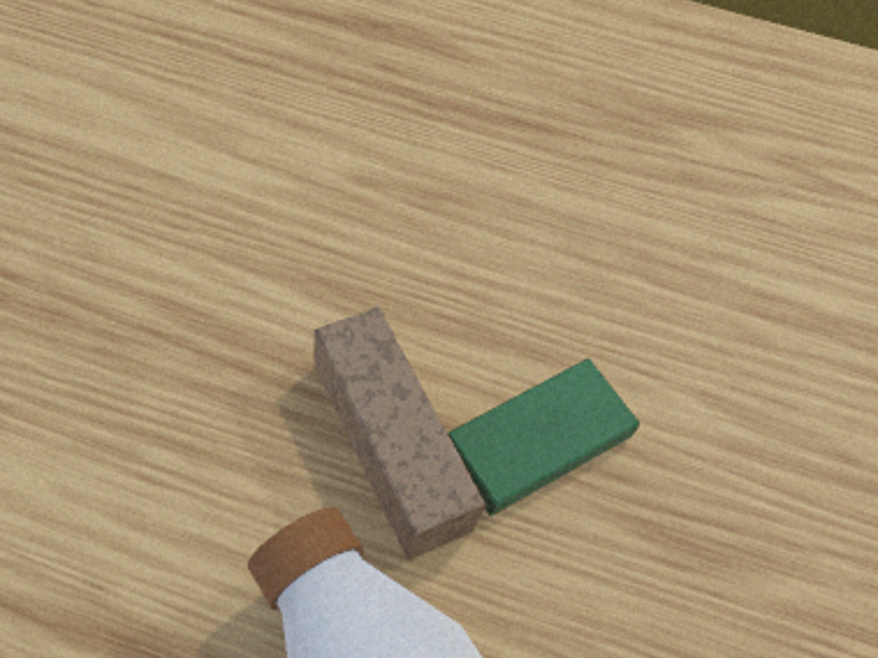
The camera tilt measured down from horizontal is 59°.
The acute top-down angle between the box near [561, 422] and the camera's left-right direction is 33°.
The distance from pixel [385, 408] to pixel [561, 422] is 5.9 centimeters.
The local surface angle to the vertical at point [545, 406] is 90°.
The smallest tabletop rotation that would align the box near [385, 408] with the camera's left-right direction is 63°.
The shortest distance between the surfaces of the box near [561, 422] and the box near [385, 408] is 0.4 centimeters.
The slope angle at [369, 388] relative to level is 0°.
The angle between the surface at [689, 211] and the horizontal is 0°.
